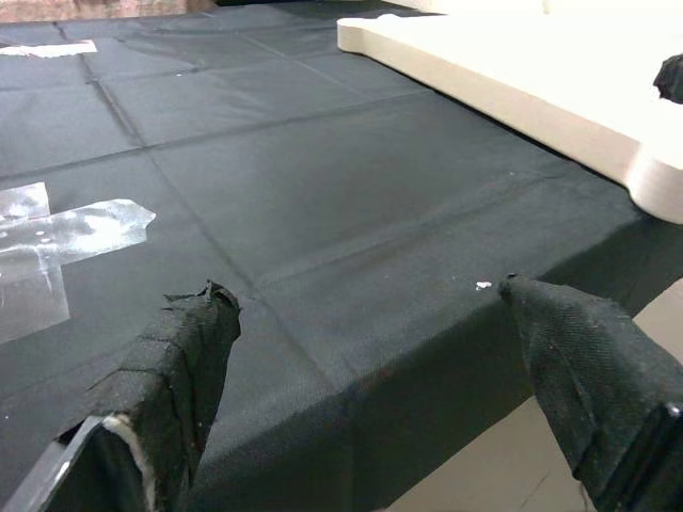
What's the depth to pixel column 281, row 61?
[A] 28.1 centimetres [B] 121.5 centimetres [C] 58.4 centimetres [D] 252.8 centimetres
C
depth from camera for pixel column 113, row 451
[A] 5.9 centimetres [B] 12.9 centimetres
A
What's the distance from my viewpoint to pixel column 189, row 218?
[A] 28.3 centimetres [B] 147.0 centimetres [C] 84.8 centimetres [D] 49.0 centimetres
A
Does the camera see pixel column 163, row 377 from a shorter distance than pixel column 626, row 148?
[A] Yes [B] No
A
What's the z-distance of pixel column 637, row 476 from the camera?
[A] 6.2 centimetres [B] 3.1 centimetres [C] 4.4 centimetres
A
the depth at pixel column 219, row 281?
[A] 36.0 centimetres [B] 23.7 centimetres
B
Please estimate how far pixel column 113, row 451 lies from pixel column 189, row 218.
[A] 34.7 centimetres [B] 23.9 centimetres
B
